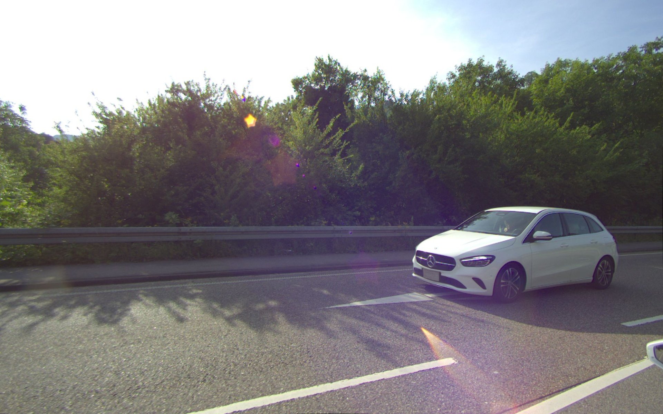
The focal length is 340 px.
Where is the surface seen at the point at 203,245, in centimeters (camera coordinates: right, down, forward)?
(-315, 83, 821)

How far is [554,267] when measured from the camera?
19.9 feet

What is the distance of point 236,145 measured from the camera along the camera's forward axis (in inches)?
478

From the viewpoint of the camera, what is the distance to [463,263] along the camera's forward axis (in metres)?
6.26

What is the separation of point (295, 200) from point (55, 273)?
228 inches

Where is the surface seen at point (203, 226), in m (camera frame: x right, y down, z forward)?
(-3.13, 0.38, 8.16)

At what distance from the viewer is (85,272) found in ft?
20.1

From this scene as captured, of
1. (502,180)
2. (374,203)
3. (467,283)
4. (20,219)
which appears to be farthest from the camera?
(502,180)

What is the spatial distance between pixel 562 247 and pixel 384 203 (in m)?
8.40

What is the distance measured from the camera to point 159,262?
7279mm

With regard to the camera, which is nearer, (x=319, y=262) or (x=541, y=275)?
(x=541, y=275)

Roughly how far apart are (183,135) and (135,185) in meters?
2.27

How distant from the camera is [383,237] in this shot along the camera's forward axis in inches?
422

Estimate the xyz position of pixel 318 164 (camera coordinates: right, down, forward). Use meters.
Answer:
(-0.58, -1.66, 12.99)

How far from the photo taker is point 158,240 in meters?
8.02

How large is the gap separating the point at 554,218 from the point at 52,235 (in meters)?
10.3

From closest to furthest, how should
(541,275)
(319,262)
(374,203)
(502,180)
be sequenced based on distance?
1. (541,275)
2. (319,262)
3. (374,203)
4. (502,180)

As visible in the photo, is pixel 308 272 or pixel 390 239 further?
pixel 390 239

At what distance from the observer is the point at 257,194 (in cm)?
998

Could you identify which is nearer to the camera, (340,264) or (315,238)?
(340,264)

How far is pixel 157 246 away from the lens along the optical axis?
7.79 m

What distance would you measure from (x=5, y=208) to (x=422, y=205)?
11.5 m

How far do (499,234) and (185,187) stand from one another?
7951mm
